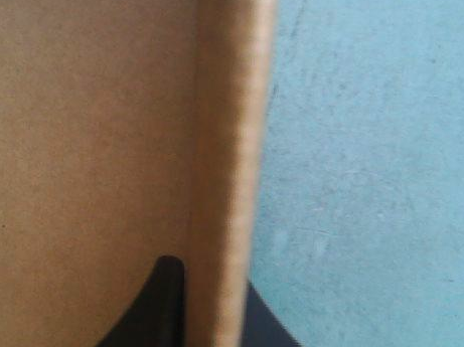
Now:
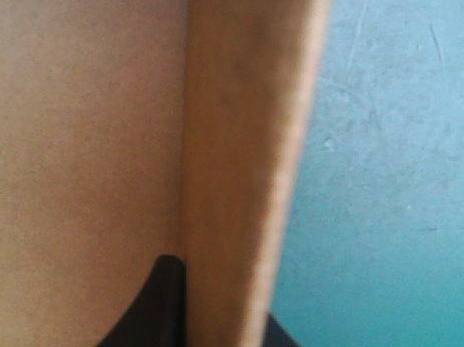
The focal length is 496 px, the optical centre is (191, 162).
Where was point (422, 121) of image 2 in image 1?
[445, 205]
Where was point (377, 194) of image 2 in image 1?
[419, 251]
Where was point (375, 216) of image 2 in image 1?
[419, 267]
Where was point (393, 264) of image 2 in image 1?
[433, 303]
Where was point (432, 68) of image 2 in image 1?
[449, 173]
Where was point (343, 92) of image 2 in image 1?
[394, 182]
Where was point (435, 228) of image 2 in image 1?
[460, 280]
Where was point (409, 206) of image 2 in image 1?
[441, 262]
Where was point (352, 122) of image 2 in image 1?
[400, 201]
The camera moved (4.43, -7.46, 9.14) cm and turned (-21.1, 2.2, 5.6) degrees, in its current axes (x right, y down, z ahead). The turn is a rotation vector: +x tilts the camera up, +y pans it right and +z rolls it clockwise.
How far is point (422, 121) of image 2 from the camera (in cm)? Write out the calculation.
In image 1: (445, 205)
Lens distortion: small
Corrected for the turn = (445, 205) rotated by (21.1, -2.2, -5.6) degrees = (426, -6)
Shift in y = -6 - 121 = -127 px
Pixels from centre = -6 - 162 = -168 px
Depth = (focal length * move down - pixels from centre * move ahead) / shift = (496 * (-7.46) - (-168) * 9.14) / (-127) = (-3700.16 - (-1535.52)) / (-127) = -2164.64 / (-127) = 17.0 cm
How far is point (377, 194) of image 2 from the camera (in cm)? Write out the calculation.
In image 1: (419, 251)
Lens distortion: small
Corrected for the turn = (419, 251) rotated by (21.1, -2.2, -5.6) degrees = (397, 45)
Shift in y = 45 - 194 = -149 px
Pixels from centre = 45 - 162 = -117 px
Depth = (focal length * move down - pixels from centre * move ahead) / shift = (496 * (-7.46) - (-117) * 9.14) / (-149) = (-3700.16 - (-1069.38)) / (-149) = -2630.78 / (-149) = 17.7 cm
